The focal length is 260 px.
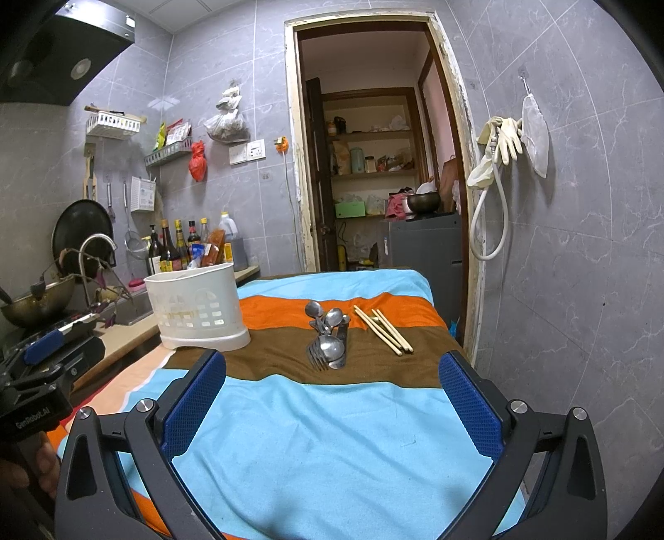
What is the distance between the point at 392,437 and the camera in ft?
0.60

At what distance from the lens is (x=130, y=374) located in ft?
0.93

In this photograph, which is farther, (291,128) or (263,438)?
(291,128)

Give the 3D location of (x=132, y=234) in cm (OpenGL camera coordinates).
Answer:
(-90.6, 19.7, -90.2)

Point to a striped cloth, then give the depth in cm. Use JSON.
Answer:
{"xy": [315, 440], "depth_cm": 18.7}

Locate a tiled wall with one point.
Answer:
(581, 249)

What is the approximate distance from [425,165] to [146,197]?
207.7 centimetres

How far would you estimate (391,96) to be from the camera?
187.9 centimetres

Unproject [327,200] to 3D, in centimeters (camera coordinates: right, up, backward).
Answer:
(-1.8, 56.8, -183.0)

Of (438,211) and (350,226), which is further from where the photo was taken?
(350,226)

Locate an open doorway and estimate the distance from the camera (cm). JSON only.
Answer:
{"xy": [373, 165], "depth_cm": 214.9}

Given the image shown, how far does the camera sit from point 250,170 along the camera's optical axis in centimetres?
100.1

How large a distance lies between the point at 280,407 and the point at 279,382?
38 mm

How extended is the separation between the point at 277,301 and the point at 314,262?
52.8cm

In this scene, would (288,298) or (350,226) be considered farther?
(350,226)

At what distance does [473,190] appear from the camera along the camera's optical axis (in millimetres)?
893

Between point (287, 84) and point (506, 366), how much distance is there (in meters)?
1.56

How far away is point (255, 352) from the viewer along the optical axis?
34.5cm

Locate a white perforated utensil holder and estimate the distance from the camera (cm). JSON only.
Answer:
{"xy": [199, 307], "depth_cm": 35.9}

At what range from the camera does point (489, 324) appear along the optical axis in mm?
996

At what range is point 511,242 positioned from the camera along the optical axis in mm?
824
